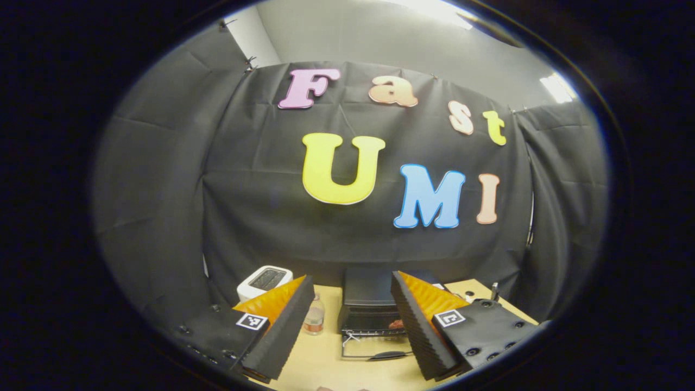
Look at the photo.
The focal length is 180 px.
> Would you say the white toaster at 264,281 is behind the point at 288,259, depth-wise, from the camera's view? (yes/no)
no
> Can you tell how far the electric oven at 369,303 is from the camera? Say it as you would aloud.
fifteen inches
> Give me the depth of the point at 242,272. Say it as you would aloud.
twenty-nine inches
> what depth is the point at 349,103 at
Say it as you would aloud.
twenty-eight inches
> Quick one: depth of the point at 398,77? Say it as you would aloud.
twenty-seven inches
